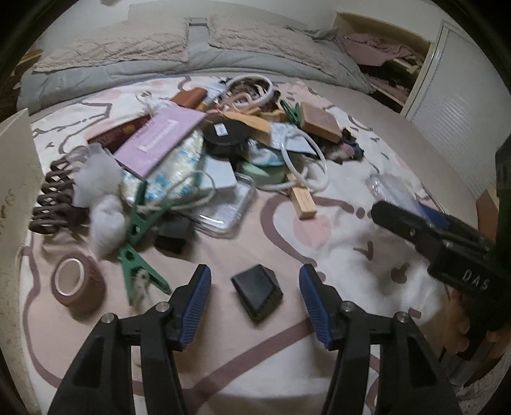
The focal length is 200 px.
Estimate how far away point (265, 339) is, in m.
0.109
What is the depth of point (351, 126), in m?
0.378
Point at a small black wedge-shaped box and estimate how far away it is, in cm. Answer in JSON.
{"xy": [258, 287], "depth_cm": 11.3}
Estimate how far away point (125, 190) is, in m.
0.141
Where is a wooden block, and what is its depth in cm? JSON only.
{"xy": [306, 209], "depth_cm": 18.4}
